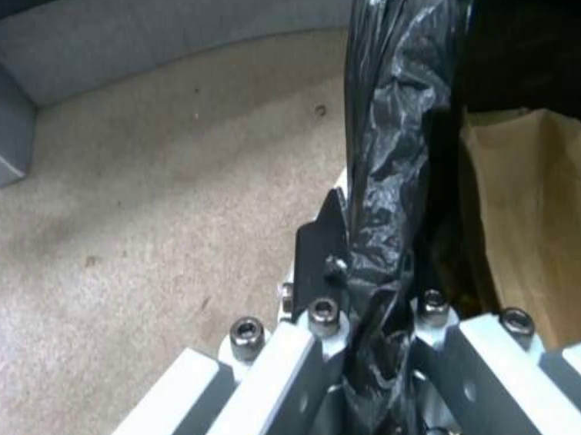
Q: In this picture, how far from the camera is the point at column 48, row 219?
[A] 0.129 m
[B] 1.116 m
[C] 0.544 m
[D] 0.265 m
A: C
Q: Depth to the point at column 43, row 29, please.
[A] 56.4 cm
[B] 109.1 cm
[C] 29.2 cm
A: A
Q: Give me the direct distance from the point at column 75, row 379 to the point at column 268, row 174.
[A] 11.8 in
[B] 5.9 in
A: A
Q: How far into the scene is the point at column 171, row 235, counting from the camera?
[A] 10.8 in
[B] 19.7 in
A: B
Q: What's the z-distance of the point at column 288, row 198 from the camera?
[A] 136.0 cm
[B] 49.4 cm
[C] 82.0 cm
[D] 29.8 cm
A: B
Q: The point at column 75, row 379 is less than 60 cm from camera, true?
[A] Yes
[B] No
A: A
